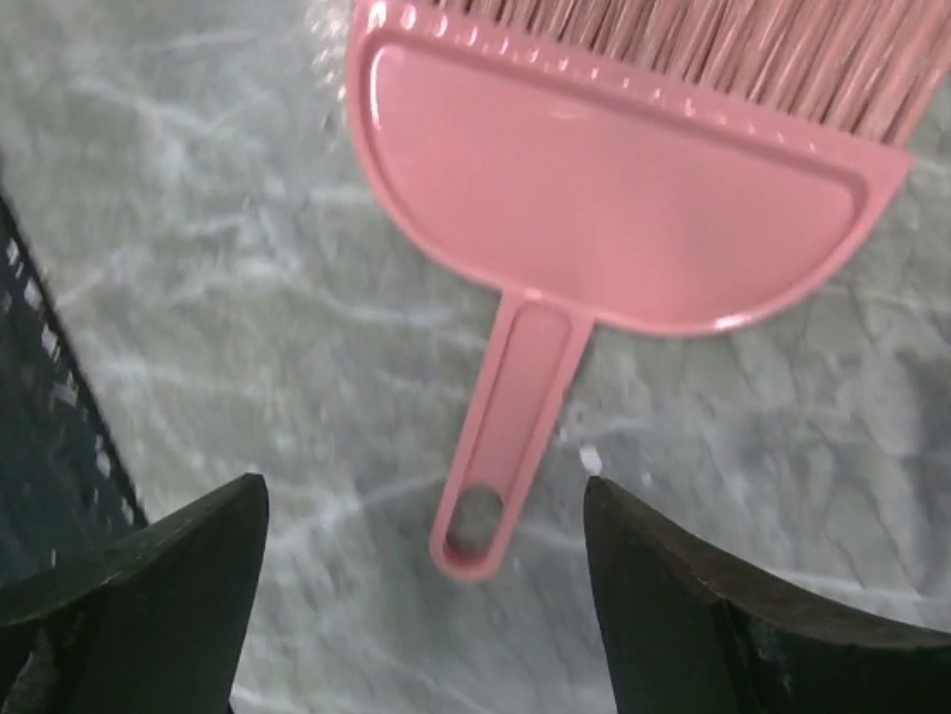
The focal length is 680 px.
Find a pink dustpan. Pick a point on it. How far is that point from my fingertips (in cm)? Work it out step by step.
Where the fingertips would meet: at (422, 494), depth ≈ 14.9 cm
Pink dustpan: at (603, 190), depth ≈ 15.5 cm
Ahead = object depth - fingertip depth = 15.5 - 14.9 = 0.6 cm
Right of the fingertips ≈ 4.1 cm
Down from the fingertips ≈ -6.9 cm
Total distance = √(ahead² + right² + down²) = √(0.6² + 4.1² + (-6.9)²) = 8.0 cm
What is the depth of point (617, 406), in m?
0.173
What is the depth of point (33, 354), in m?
0.191
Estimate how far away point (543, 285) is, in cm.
16.3
